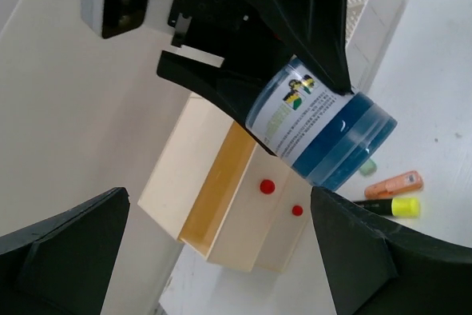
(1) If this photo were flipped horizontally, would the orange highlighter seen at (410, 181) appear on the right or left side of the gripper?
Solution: left
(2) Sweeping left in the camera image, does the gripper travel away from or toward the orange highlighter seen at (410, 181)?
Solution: away from
